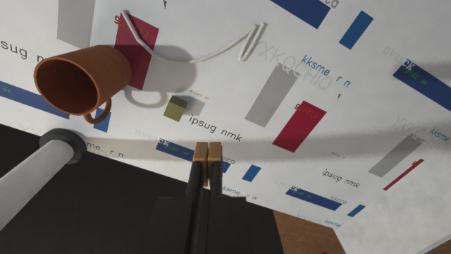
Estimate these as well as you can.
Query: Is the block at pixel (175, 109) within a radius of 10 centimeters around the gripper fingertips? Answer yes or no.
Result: no
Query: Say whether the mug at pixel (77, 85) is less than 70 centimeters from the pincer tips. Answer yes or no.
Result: yes
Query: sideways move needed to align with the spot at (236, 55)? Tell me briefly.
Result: Estimate: 3.5 centimeters right.
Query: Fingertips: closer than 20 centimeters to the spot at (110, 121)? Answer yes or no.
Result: no
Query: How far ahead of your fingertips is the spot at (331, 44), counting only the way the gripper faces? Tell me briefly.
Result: 27.3 centimeters along the approach axis.
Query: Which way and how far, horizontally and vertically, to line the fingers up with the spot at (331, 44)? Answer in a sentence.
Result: The offset is 21.0 centimeters right and 4.2 centimeters up.
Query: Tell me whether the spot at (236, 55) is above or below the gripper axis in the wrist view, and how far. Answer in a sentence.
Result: The spot at (236, 55) is 2.3 centimeters up.
